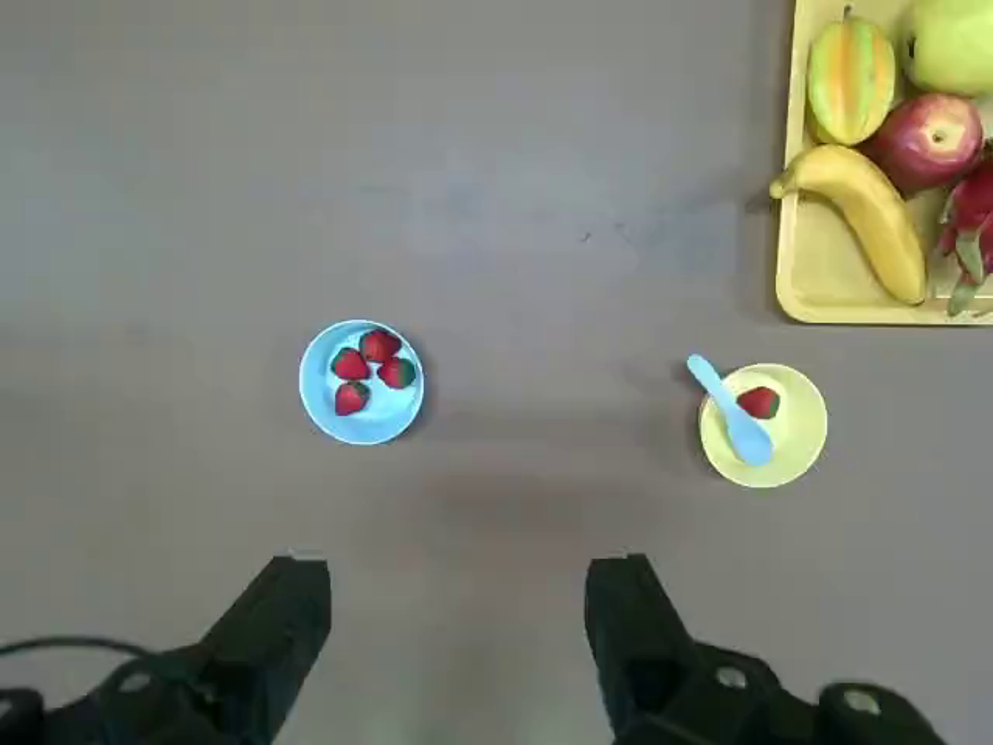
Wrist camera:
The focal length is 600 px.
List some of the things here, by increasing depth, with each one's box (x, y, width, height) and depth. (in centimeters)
red apple: [861, 93, 123, 104], 49.6 cm
striped yellow melon: [808, 16, 89, 130], 50.4 cm
yellow banana: [770, 144, 156, 160], 52.8 cm
red strawberry: [737, 386, 43, 33], 57.0 cm
red strawberry: [360, 329, 42, 34], 57.3 cm
red strawberry: [377, 357, 39, 33], 57.3 cm
blue spoon: [687, 354, 86, 112], 57.4 cm
yellow bowl: [700, 363, 127, 124], 57.8 cm
yellow tray: [776, 0, 217, 326], 58.1 cm
red strawberry: [330, 348, 41, 32], 58.2 cm
red strawberry: [335, 382, 34, 34], 58.6 cm
blue bowl: [299, 320, 126, 125], 60.1 cm

